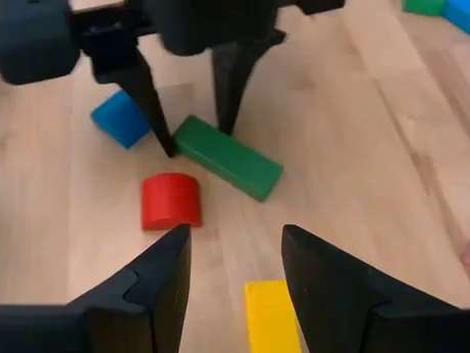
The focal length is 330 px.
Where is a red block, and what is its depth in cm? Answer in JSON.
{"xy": [169, 189], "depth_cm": 19.8}
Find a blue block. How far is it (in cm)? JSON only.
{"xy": [117, 116], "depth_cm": 22.4}
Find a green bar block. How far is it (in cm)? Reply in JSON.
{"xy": [212, 148], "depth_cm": 21.7}
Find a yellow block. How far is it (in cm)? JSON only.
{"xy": [276, 352], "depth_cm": 16.3}
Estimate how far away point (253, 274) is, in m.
0.195
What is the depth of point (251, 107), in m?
0.249
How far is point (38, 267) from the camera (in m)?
0.199
